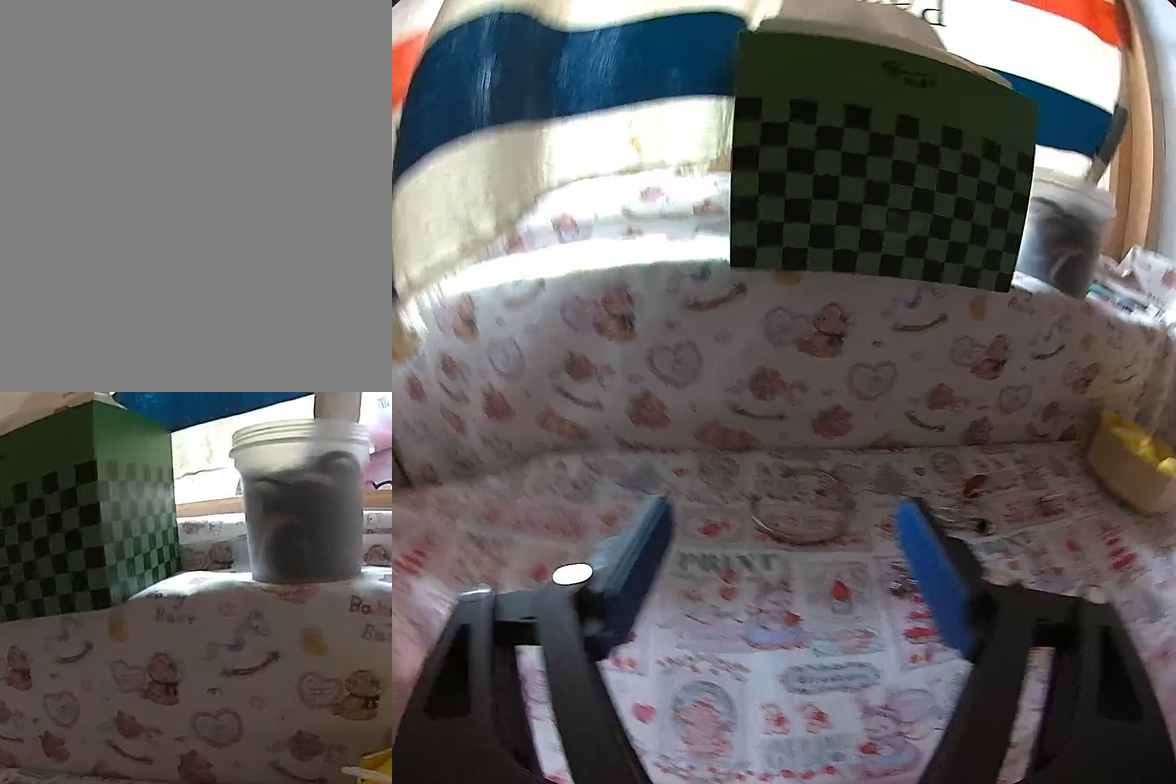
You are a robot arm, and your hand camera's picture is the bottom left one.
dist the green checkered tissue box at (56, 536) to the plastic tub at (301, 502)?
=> about 0.158 m
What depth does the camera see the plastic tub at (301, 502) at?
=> about 0.259 m
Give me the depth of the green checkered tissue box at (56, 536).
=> about 0.269 m
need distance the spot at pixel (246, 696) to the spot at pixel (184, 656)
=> about 0.048 m
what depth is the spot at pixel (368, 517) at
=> about 0.334 m
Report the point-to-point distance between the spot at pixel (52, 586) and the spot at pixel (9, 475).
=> about 0.086 m
